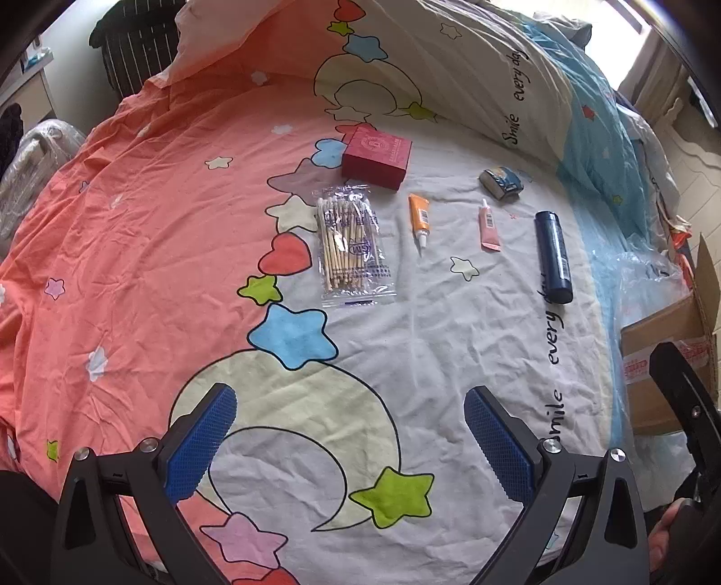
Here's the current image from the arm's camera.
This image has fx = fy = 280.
How far back from the lens is the spot at pixel x=319, y=374? Reply in plain English.
Answer:
It's about 20.8 centimetres away.
the depth at the spot at pixel x=392, y=341? Reply in plain English.
Answer:
Roughly 22.3 centimetres.
Figure out the depth difference between the spot at pixel x=291, y=143 and the closer spot at pixel x=269, y=524
Reply in plain English.
Answer:
Looks like 14.6 centimetres.
Camera distance of the spot at pixel x=154, y=251? Reply in plain English.
Answer:
Maybe 22.4 centimetres.
Quick check: how far is the spot at pixel x=287, y=197 from the spot at pixel x=392, y=341? Reply in plain English.
Answer:
Roughly 18.0 centimetres in a straight line.
What's the depth to the spot at pixel x=287, y=197? Reply in plain English.
Answer:
Somewhere near 26.8 centimetres.
Please report the distance between the lens and the spot at pixel x=559, y=137. Reply in plain English.
Answer:
32.3 centimetres.
